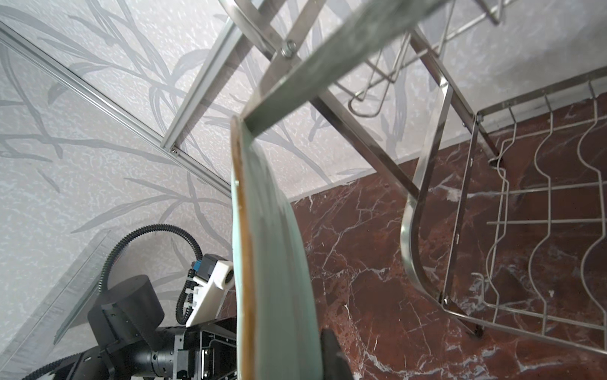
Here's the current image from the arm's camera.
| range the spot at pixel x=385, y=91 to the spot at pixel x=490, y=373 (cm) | 39.2 |
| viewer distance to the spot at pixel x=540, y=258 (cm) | 28.4 |
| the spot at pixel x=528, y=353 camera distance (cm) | 25.1 |
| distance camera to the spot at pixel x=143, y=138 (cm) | 82.1 |
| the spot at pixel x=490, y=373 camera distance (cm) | 26.2 |
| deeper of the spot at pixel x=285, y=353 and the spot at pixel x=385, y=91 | spot at pixel x=385, y=91 |
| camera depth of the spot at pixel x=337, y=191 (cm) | 65.3 |
